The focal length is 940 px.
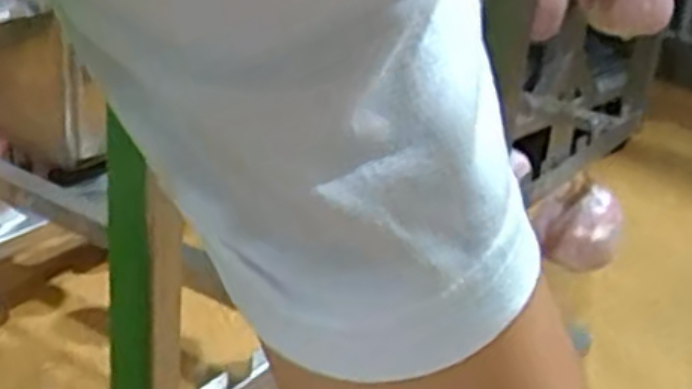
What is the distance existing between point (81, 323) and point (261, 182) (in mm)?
1734

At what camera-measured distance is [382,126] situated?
0.205m

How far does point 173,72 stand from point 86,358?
1641mm

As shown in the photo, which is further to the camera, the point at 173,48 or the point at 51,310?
the point at 51,310

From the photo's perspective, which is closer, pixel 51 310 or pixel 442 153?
pixel 442 153

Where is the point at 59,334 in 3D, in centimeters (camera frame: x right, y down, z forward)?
(-55.2, 26.8, 183.4)

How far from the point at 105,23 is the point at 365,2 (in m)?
0.058

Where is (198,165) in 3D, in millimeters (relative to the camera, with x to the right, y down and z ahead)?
(-33, -6, 210)

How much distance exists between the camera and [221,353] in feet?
2.973

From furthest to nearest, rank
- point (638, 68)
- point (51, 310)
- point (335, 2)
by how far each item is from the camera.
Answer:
point (51, 310)
point (638, 68)
point (335, 2)

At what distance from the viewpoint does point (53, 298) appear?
1.952m

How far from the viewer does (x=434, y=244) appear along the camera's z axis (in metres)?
0.210

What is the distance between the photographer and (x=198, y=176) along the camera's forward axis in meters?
0.211

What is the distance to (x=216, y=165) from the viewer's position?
0.680ft

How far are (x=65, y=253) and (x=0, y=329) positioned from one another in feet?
0.842

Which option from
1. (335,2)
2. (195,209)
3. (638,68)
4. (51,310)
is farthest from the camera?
(51,310)

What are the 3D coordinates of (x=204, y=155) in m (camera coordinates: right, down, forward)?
(-0.031, -0.009, 0.208)

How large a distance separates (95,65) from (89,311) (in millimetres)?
1720

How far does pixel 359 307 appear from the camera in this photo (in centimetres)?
21.2

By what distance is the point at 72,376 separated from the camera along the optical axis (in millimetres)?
1716

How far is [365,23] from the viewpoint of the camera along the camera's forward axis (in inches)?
7.55

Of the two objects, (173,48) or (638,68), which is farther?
(638,68)

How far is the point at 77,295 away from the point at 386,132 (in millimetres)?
1821
